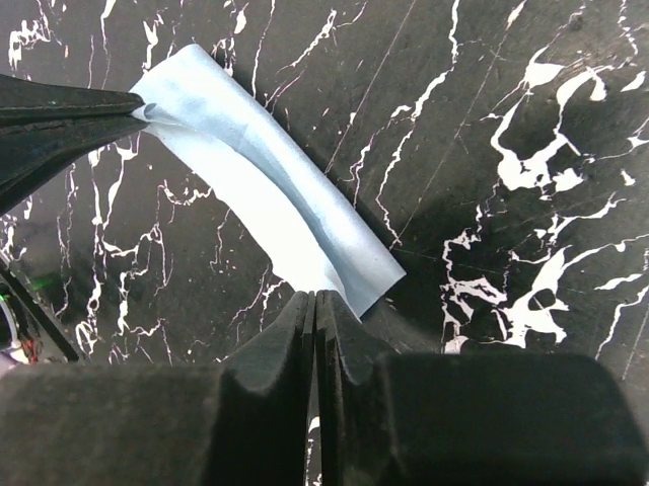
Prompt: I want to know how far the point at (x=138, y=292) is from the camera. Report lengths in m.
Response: 0.27

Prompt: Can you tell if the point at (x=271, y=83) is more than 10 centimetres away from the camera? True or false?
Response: True.

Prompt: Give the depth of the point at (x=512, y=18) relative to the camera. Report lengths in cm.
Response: 12

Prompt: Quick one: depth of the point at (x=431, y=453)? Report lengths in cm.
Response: 3

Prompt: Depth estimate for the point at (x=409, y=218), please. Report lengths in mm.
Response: 156

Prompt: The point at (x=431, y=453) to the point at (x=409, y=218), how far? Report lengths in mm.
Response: 130

